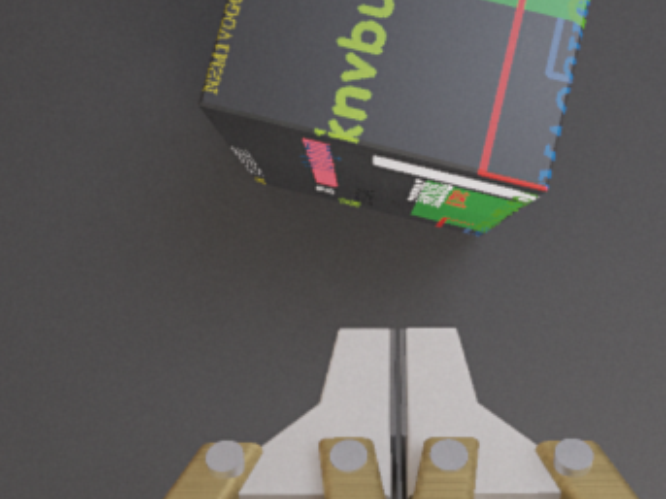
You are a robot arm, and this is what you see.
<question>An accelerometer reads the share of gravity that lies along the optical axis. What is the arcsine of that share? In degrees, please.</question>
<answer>85</answer>
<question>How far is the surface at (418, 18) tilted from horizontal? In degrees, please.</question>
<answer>0</answer>
